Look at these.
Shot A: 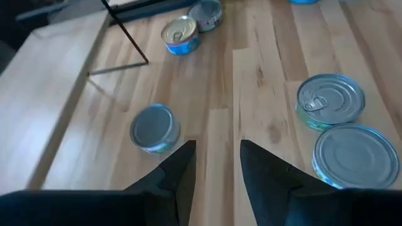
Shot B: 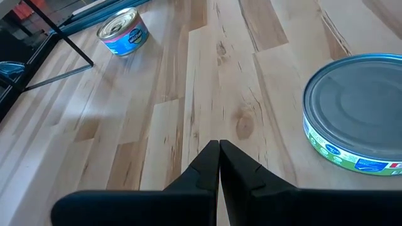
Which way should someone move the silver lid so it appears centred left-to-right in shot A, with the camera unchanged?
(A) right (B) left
B
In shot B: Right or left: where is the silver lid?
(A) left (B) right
B
